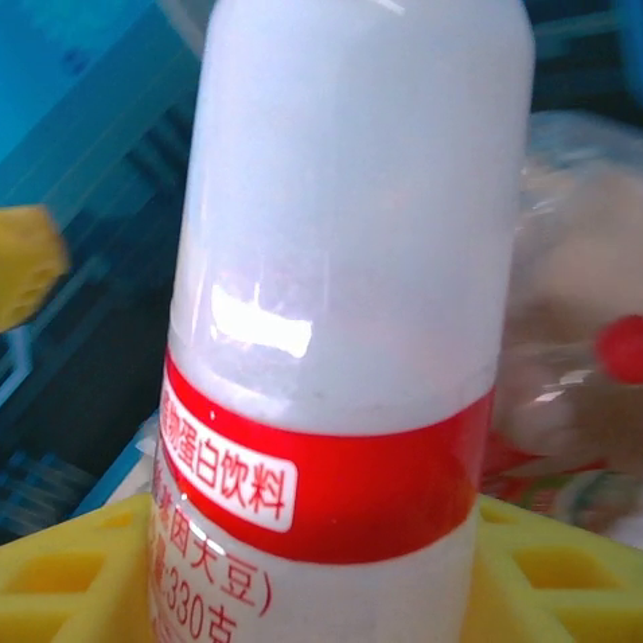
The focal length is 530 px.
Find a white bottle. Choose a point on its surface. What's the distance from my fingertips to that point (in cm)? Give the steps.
Where the fingertips would meet: pixel (304, 521), depth: about 9.3 cm
White bottle: pixel (349, 267), depth: about 5.5 cm
Ahead = object depth - fingertip depth = 5.5 - 9.3 = -3.8 cm
Right of the fingertips: about 0.4 cm
Down from the fingertips: about -4.1 cm
Straight-line distance = sqrt(ahead^2 + right^2 + down^2) = sqrt((-3.8)^2 + 0.4^2 + (-4.1)^2) = 5.6 cm
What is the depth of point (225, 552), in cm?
6.2
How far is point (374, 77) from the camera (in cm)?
5.2
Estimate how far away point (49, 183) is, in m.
0.71
